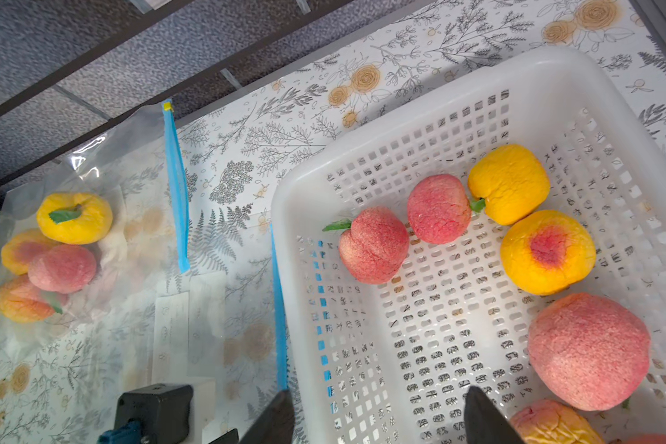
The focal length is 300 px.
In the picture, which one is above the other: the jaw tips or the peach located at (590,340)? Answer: the peach located at (590,340)
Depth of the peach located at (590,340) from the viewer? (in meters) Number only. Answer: 0.199
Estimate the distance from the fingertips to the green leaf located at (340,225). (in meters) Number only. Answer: 0.208
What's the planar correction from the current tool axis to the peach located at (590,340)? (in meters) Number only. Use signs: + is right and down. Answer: (0.141, 0.060)
